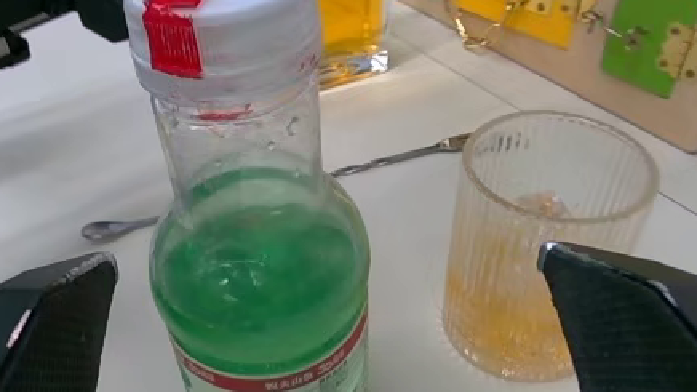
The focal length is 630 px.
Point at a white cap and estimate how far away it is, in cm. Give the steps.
Pixel: (254, 21)
Opposite edges: (130, 39), (317, 8)
Apparent size = sqrt((317 - 130)**2 + (39 - 8)**2) = 190 px
Real size ~ 3.6 cm
Distance from the camera = focal length * real size / apparent size = 630 * 3.6 / 190 = 11.9 cm
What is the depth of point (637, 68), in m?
0.366
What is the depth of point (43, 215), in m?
0.375
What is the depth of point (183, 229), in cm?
16.0
